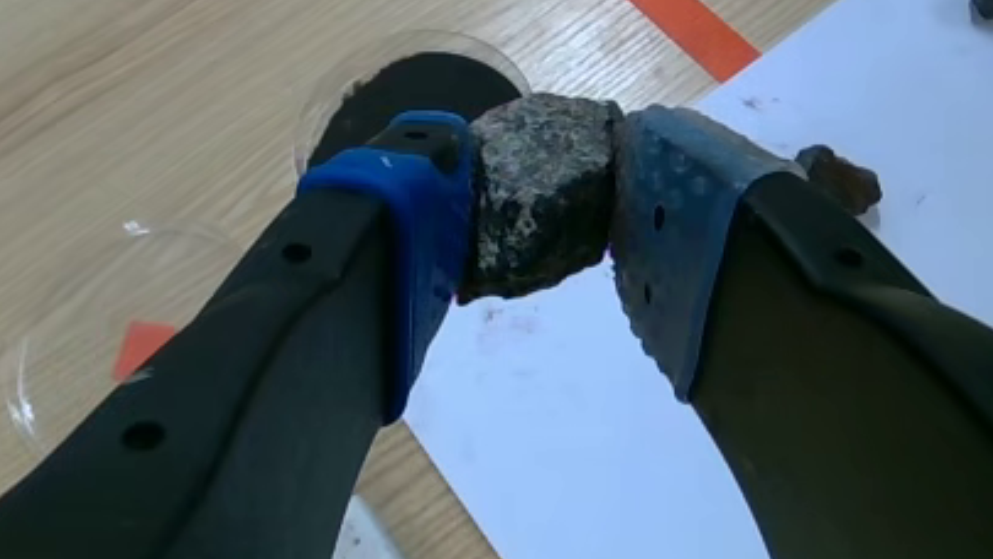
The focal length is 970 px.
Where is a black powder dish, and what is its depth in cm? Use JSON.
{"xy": [403, 77], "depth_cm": 35.7}
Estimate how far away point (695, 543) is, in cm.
26.9
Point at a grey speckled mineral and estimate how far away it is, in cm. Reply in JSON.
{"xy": [535, 172], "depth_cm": 13.8}
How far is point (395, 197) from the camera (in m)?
0.11
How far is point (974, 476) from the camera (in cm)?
7.6
